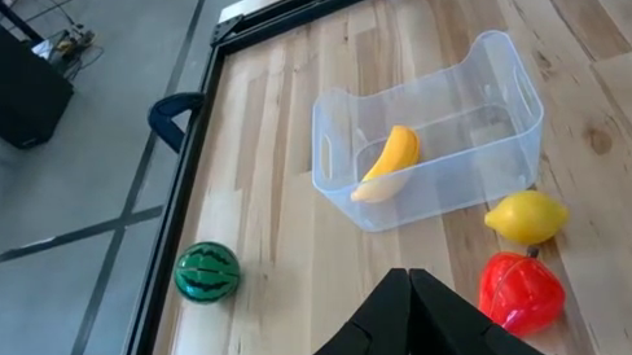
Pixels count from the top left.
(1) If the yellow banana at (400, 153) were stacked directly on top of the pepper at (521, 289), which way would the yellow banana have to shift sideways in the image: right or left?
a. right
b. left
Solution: a.
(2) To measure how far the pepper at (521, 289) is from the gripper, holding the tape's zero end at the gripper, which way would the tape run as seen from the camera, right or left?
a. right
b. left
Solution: a.
